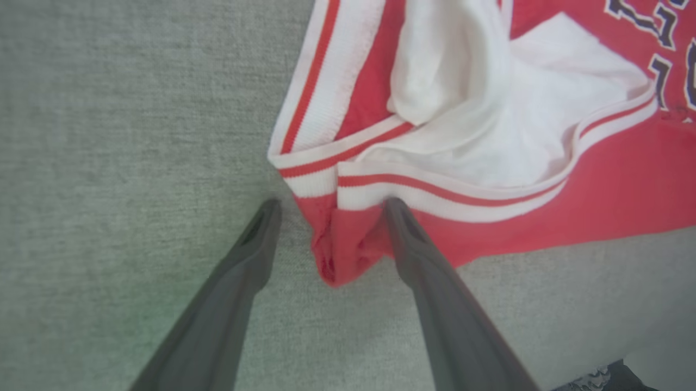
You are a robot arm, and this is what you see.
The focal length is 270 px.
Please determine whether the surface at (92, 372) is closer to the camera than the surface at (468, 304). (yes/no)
no

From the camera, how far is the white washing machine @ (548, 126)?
I don't see the white washing machine anywhere in the frame.

